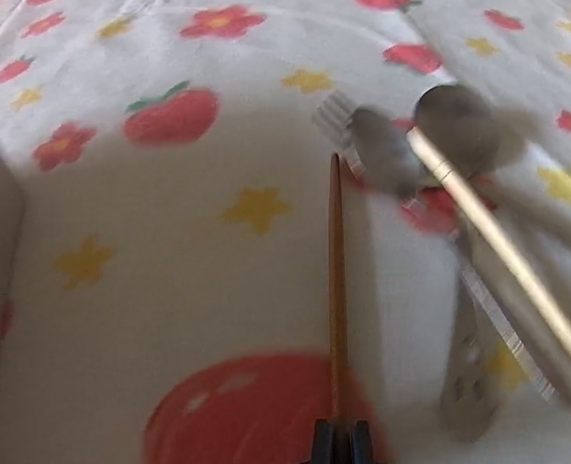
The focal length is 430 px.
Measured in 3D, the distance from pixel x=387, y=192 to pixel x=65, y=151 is 16 cm.
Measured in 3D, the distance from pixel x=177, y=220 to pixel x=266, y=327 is 6 cm.
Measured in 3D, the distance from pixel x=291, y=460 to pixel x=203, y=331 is 5 cm.
